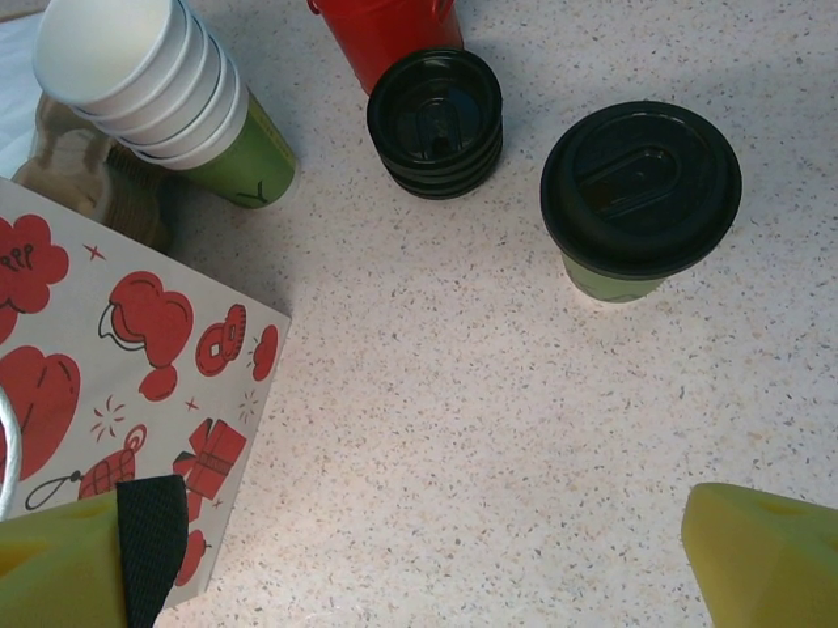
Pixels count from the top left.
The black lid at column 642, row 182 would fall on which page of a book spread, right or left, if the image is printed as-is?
right

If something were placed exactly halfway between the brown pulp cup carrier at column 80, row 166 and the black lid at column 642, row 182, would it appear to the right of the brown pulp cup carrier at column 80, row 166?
yes

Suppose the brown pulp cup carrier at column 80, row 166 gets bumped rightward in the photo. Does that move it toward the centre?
yes

